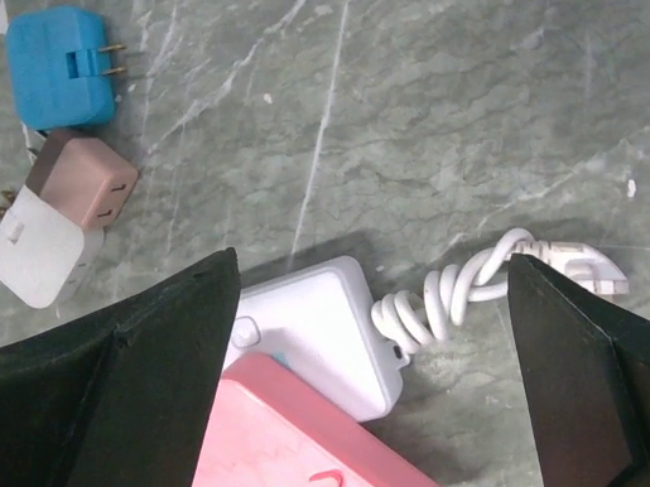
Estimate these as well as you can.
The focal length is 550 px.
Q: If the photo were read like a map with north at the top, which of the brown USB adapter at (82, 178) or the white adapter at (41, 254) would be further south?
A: the white adapter
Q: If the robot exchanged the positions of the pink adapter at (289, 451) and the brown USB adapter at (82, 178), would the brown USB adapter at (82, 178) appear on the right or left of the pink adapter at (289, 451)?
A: right
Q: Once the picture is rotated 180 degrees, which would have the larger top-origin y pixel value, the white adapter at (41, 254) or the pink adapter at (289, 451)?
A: the white adapter
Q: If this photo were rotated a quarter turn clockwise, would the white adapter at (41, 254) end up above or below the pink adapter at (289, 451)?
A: above
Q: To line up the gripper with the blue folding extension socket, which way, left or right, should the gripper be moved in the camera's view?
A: left
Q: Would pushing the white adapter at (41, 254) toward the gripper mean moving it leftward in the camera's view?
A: no
